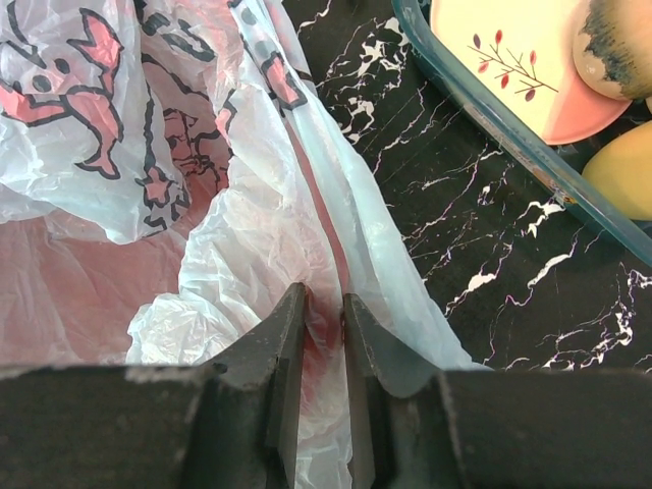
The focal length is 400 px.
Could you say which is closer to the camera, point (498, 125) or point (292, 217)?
point (292, 217)

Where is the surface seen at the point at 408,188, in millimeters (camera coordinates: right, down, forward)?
(72, -55, 367)

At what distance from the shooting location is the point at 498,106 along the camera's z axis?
11.33 inches

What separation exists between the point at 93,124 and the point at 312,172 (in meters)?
0.100

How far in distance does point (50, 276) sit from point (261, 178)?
190mm

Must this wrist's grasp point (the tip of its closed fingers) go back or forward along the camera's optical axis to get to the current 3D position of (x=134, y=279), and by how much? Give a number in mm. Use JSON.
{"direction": "forward", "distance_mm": 112}

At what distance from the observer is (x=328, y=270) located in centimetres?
13.7

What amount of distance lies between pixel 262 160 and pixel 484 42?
303 mm

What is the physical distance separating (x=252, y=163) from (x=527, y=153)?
229mm

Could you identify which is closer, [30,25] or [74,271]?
[30,25]

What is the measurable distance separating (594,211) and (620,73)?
115 mm

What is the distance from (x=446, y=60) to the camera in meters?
0.287

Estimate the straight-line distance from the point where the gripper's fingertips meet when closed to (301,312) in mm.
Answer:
23

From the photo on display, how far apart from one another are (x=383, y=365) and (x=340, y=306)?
0.191 ft

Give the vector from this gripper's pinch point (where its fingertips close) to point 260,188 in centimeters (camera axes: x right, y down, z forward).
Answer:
(-2.4, -4.2, 0.0)

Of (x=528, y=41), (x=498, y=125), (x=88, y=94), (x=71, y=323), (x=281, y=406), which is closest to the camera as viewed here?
(x=281, y=406)

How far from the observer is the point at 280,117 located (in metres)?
0.138

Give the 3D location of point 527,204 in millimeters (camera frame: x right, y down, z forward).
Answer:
(184, -42, 370)

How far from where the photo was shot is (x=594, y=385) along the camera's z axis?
3.3 cm

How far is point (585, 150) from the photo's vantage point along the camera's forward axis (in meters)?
0.365

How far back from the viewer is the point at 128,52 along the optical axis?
0.545ft

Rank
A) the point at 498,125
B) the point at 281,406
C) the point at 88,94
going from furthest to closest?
1. the point at 498,125
2. the point at 88,94
3. the point at 281,406

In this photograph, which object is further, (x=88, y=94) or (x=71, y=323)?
(x=71, y=323)

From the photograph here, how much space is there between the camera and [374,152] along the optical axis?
1.203ft

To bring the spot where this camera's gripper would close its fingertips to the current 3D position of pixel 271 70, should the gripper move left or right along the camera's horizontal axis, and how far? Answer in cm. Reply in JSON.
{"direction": "left", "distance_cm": 1.9}

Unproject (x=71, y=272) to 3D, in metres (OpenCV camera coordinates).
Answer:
(-0.166, 0.015, 0.253)

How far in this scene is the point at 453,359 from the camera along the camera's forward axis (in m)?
0.133
